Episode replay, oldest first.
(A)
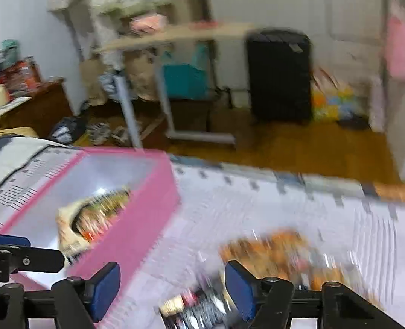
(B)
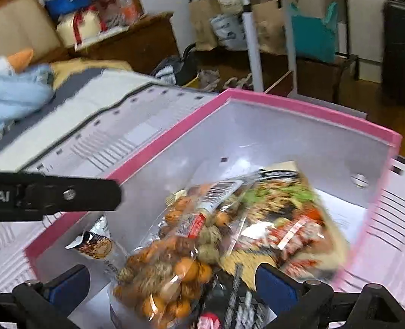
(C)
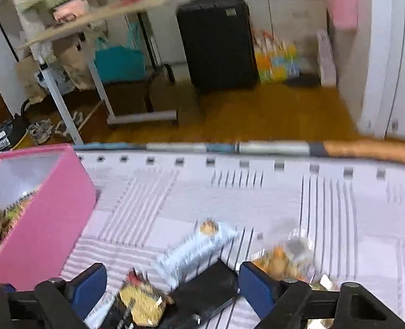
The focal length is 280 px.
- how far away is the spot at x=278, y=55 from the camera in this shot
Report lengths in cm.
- 150.0 cm
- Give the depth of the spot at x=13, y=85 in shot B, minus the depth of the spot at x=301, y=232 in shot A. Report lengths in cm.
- 28.3 cm
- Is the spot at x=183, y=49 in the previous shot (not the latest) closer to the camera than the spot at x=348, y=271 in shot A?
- no
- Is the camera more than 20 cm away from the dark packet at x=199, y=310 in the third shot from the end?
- yes
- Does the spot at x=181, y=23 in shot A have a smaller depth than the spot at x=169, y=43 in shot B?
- no
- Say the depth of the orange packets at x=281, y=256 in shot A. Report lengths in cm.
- 33.4 cm
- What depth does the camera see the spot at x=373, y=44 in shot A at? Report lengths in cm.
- 134.5 cm
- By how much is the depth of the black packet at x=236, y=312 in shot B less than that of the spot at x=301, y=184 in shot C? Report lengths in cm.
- 20.2 cm
